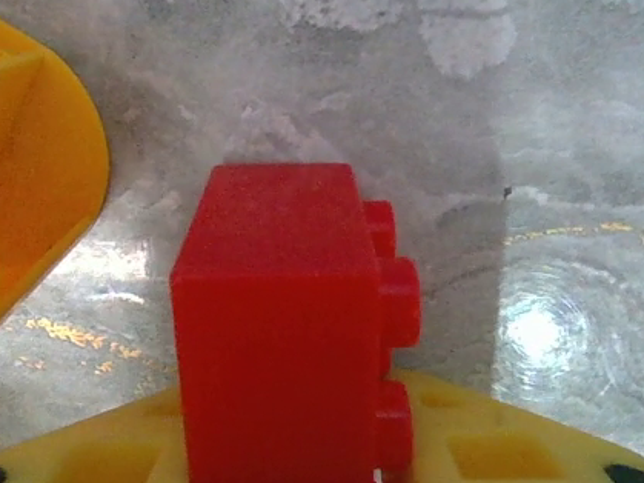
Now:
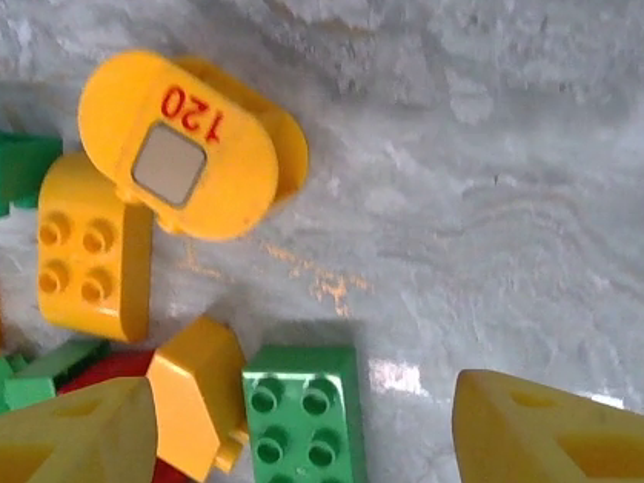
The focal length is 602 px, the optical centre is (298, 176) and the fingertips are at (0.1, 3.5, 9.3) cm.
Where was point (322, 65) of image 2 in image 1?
out of view
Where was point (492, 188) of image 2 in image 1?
[498, 209]
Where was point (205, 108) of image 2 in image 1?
out of view
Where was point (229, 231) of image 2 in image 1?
out of view
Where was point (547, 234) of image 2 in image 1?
[597, 293]
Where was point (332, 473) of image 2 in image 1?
out of view
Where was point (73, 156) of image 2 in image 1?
out of view
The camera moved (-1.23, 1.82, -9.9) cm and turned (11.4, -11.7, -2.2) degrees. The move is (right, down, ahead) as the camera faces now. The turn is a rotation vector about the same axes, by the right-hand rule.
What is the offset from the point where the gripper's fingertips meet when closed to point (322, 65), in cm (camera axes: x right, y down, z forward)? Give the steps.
In image 1: out of view, so can't triangulate
Depth ~ 18.1 cm
Right of the camera = (x - centre x) * depth / focal length = (322 - 298) * 18.1 / 602 = 0.7 cm
Down from the camera = (y - centre y) * depth / focal length = (65 - 176) * 18.1 / 602 = -3.3 cm
Offset = (right, down, depth) - fingertips = (0.7, -3.3, 18.1) - (0.1, 3.5, 9.3) = (0.6, -6.8, 8.8) cm
Between the fingers? no
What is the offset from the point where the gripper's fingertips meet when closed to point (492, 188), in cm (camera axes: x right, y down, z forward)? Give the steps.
In image 1: (498, 209)
Lens distortion: small
Without the rotation = (498, 209) rotated by (-11.4, 11.7, 2.2) degrees = (653, 353)
Disparity in y = 353 - 188 = 165 px
Pixels from centre = 353 - 176 = 177 px
Depth = (focal length * move down - pixels from centre * move ahead) / disparity = (602 * 1.82 - 177 * (-9.9)) / 165 = (1095.64 - (-1752.3)) / 165 = 2847.94 / 165 = 17.3 cm
Right of the camera = (x - centre x) * depth / focal length = (492 - 298) * 17.3 / 602 = 5.6 cm
Down from the camera = (y - centre y) * depth / focal length = (188 - 176) * 17.3 / 602 = 0.3 cm
Offset = (right, down, depth) - fingertips = (5.6, 0.3, 17.3) - (0.1, 3.5, 9.3) = (5.5, -3.2, 8.0) cm
Between the fingers? no
